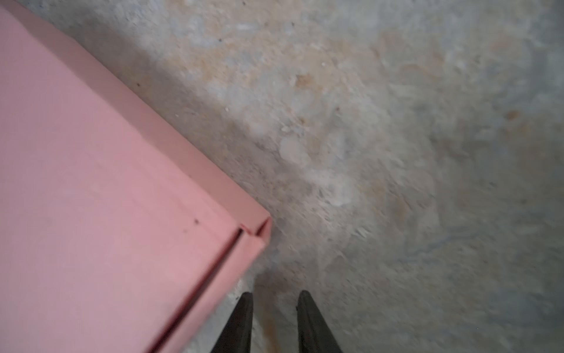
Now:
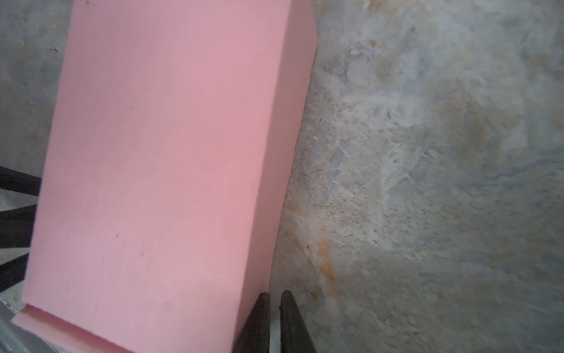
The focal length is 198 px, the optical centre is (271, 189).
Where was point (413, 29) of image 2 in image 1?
[338, 109]
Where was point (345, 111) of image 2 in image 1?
[280, 189]
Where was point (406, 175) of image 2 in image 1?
[340, 253]
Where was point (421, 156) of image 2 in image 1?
[352, 234]
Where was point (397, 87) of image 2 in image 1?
[327, 166]
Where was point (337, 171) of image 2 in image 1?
[277, 251]
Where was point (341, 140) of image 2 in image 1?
[278, 219]
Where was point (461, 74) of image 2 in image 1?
[382, 155]
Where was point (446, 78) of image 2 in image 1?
[369, 158]
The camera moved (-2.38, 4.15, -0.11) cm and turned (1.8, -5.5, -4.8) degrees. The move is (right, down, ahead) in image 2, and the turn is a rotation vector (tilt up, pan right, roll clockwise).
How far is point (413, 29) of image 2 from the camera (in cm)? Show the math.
Match in image 1: (338, 109)
Lens distortion: small, but non-square pixels can throw off triangulation
Depth ≈ 9.6 cm
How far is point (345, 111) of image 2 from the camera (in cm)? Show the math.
Match in image 1: (280, 189)
Lens distortion: small
Corrected for the turn = (280, 189) rotated by (-1.8, 5.5, 4.8) degrees = (299, 197)
Parallax in y = 197 - 111 = 86 px
Pixels from centre = 197 - 189 = 8 px
Depth = (focal length × move down - pixels from centre × move ahead) / parallax = (198 × 4.15 - 8 × (-0.11)) / 86 = (821.7 - (-0.88)) / 86 = 822.58 / 86 = 9.6 cm
